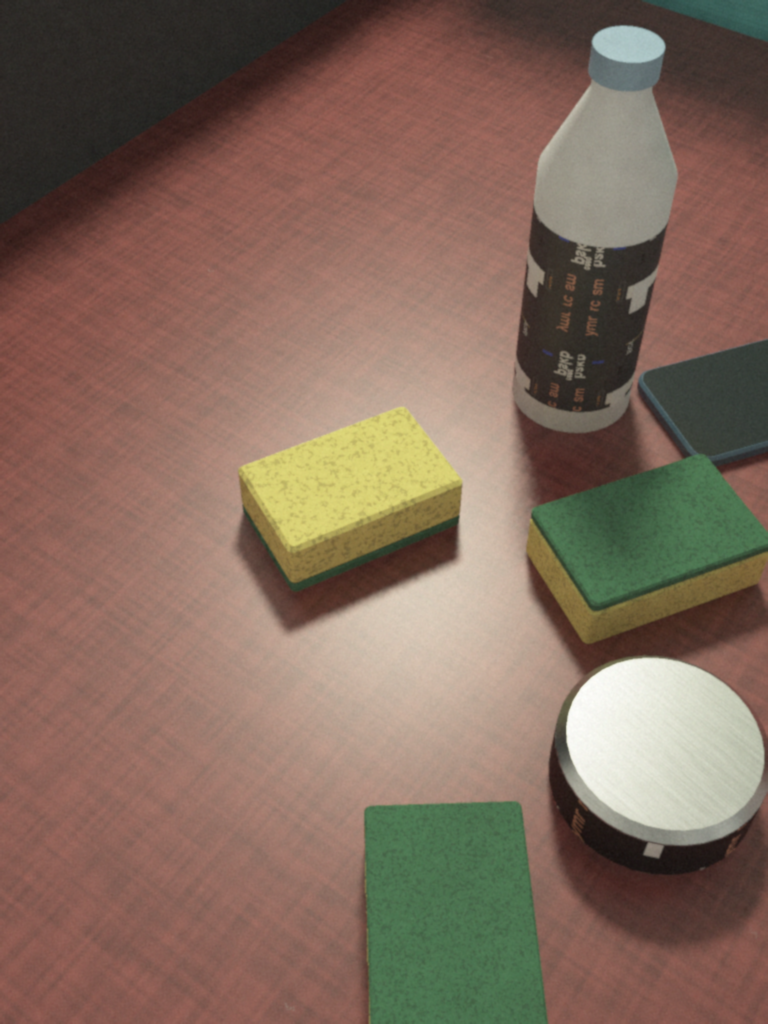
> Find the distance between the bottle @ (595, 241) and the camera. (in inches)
21.7
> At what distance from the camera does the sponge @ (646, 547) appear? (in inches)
21.7
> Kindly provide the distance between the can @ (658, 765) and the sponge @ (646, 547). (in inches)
4.4
